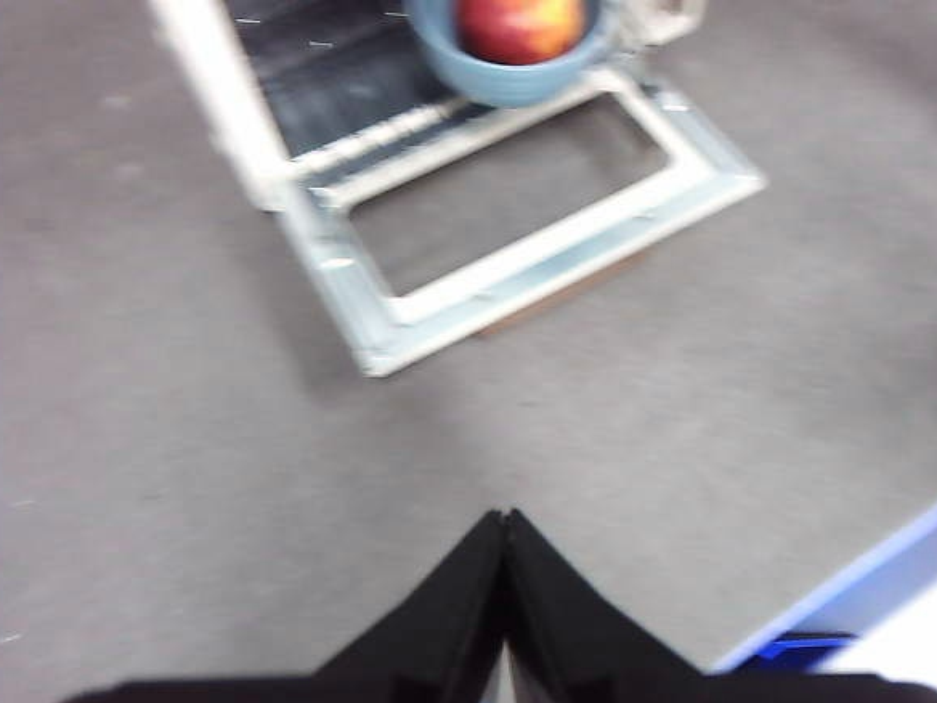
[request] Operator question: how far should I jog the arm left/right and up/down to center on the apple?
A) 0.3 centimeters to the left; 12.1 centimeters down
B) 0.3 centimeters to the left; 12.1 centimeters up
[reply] B
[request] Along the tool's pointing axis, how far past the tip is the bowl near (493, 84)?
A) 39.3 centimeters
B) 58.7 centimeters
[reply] A
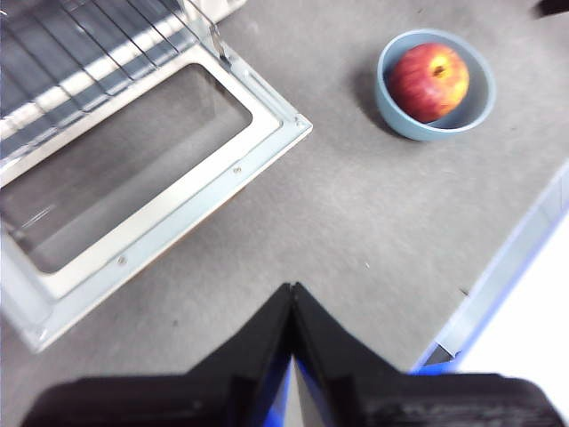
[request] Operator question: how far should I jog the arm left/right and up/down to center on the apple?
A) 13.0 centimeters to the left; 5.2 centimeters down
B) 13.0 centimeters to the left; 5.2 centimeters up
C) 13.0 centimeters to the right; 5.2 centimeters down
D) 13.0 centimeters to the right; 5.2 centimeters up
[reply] D
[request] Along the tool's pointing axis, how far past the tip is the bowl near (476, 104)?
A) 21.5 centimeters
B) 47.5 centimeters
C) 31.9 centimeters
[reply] C
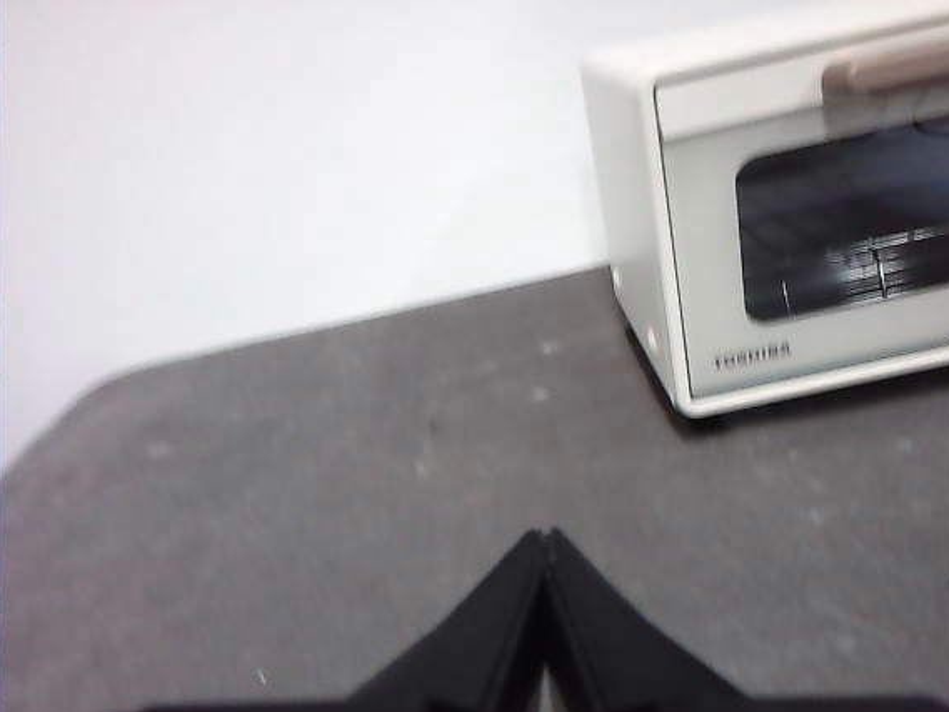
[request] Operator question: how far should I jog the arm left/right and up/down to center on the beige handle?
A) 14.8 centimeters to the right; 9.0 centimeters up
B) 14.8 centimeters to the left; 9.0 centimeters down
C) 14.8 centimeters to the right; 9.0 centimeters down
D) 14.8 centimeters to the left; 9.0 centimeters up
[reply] A
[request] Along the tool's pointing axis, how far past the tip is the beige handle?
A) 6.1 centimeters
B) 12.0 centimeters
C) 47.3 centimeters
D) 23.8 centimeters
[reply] D
